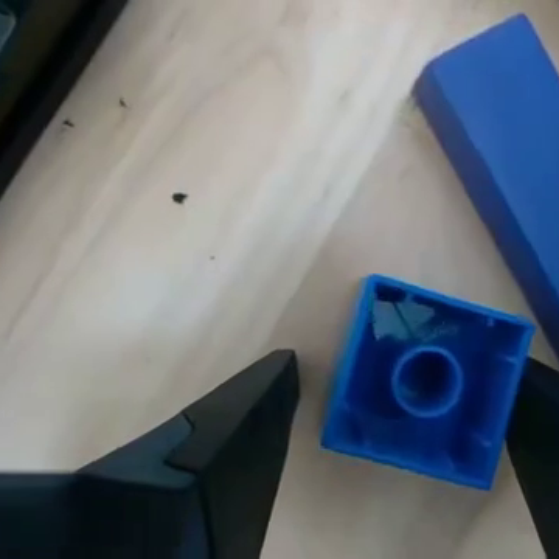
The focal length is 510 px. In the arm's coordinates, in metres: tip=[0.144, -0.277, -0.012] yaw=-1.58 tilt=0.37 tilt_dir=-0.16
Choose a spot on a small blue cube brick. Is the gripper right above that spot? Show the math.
Small blue cube brick: pixel (424, 382)
Going straight down, the gripper lands at: (393, 368)
Gap right in the picture: about 0.003 m
Gap up in the picture: about 0.000 m
Picture right, in the arm's axes = (cos(yaw), sin(yaw)) = (cos(-1.58), sin(-1.58)) = (-0.009, -1.000)
Picture up, in the arm's axes = (-sin(yaw), cos(yaw)) = (1.000, -0.009)
Move = gap right * picture right + gap up * picture up = 0.003 * (-0.009, -1.000) + 0.000 * (1.000, -0.009) = (0.000, -0.003) m
New position = tip + move = (0.144, -0.277) + (0.000, -0.003) = (0.144, -0.280) m
Distance to move = sqrt(0.000^2 + (-0.003)^2) = 0.003 m
Lined up (within 0.02 m)? 0.003 < 0.02, so yes
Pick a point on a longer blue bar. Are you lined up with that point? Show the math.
Longer blue bar: pixel (553, 193)
Going straight down, the gripper lands at: (393, 368)
Gap right in the picture: about 0.030 m
Gap up in the picture: about 0.036 m
Picture right, in the arm's axes = (cos(yaw), sin(yaw)) = (cos(-1.58), sin(-1.58)) = (-0.009, -1.000)
Picture up, in the arm's axes = (-sin(yaw), cos(yaw)) = (1.000, -0.009)
Move = gap right * picture right + gap up * picture up = 0.030 * (-0.009, -1.000) + 0.036 * (1.000, -0.009) = (0.036, -0.030) m
New position = tip + move = (0.144, -0.277) + (0.036, -0.030) = (0.180, -0.307) m
Distance to move = sqrt(0.036^2 + (-0.030)^2) = 0.047 m
Lined up (within 0.02 m)? 0.047 >= 0.02, so no
